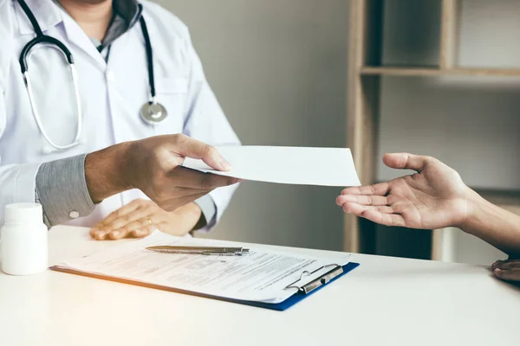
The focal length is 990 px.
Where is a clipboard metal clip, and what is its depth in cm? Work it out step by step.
Pixel: (316, 280)
Endpoints: (286, 289), (342, 267)
Size in the image = √((342 - 286)² + (289 - 267)²) = 60 px
Real size ≈ 7.1 cm
Depth = focal length × real size / size in the image = 990 × 7.1 / 60 = 117.2 cm
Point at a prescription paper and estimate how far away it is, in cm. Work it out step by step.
Pixel: (207, 270)
Endpoints: (64, 262), (347, 262)
Size in the image = 347 - 64 = 283 px
Real size ≈ 34.7 cm
Depth = focal length × real size / size in the image = 990 × 34.7 / 283 = 121.4 cm
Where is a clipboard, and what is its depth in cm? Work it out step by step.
Pixel: (278, 306)
Endpoints: (52, 270), (359, 265)
Size in the image = √((359 - 52)² + (270 - 265)²) = 307 px
Real size ≈ 35.6 cm
Depth = focal length × real size / size in the image = 990 × 35.6 / 307 = 114.8 cm
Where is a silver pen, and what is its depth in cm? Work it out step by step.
Pixel: (200, 250)
Endpoints: (146, 248), (248, 252)
Size in the image = √((248 - 146)² + (252 - 248)²) = 102 px
Real size ≈ 13.1 cm
Depth = focal length × real size / size in the image = 990 × 13.1 / 102 = 127.1 cm
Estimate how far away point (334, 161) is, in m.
1.199
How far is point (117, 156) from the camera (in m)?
1.331
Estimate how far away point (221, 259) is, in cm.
126.0
